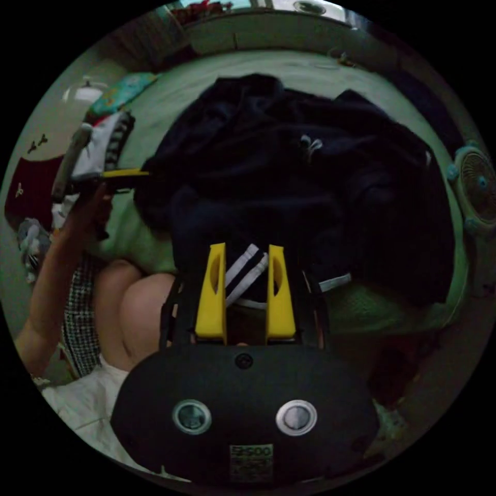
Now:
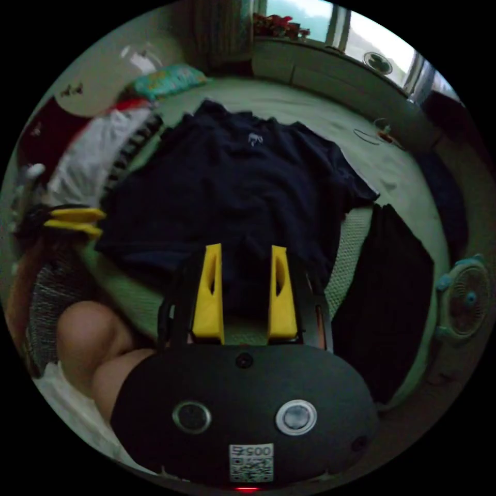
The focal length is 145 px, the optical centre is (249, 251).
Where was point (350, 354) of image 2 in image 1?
[369, 218]
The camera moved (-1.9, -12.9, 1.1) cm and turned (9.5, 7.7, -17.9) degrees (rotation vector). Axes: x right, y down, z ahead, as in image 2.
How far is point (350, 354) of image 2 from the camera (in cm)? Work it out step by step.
Match in image 1: (369, 218)
Lens distortion: too large to triangulate
Estimated depth ≈ 15.9 cm
